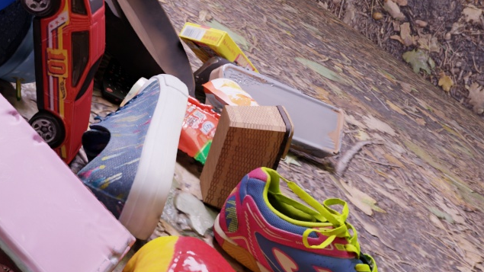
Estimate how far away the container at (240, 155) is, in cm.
68.9
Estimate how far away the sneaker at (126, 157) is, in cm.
62.5
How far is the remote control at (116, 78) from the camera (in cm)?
83.8
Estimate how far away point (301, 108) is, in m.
0.92
